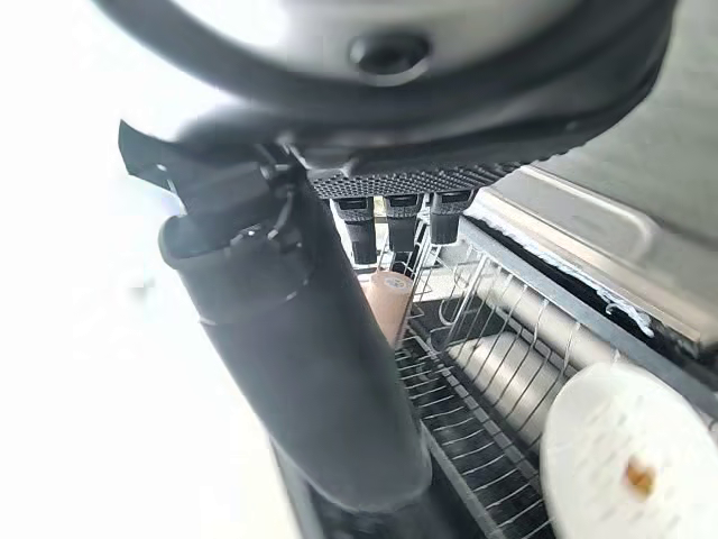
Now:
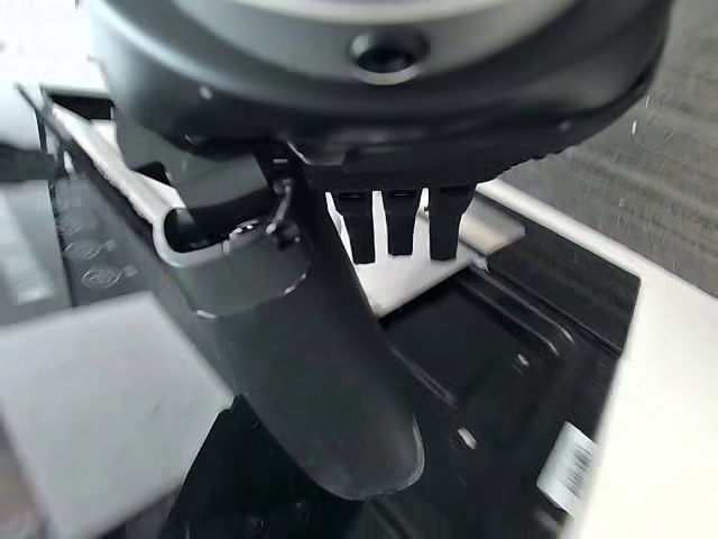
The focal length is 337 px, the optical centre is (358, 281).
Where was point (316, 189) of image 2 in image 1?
on the gripper
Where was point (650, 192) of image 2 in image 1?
out of view
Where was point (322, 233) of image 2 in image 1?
on the gripper
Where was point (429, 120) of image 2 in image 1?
on the gripper
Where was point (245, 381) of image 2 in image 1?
on the gripper
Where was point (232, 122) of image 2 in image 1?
on the gripper
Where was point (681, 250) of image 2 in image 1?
out of view
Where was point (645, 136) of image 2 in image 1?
out of view
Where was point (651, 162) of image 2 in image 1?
out of view
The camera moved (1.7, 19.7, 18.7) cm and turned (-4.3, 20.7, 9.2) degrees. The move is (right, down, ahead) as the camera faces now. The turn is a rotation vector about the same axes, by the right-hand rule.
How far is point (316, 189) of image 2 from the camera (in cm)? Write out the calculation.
Match in image 1: it moves with the camera, so can't triangulate
Depth ≈ 6.6 cm
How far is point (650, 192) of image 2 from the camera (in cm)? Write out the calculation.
Match in image 1: out of view, so can't triangulate
Depth ≈ 48.1 cm
